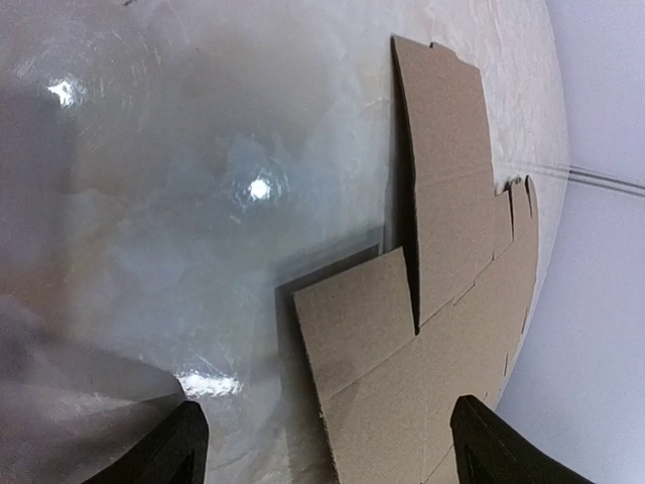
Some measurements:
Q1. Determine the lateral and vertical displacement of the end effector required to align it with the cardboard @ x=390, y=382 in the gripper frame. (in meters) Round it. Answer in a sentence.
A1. To center the cardboard @ x=390, y=382 on the tool axis, the gripper moves 0.03 meters to the right and 0.03 meters down.

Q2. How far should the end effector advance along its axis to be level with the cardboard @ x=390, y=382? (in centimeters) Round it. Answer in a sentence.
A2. Along the tool axis, the cardboard @ x=390, y=382 sits beyond the tool tip by 4 centimeters.

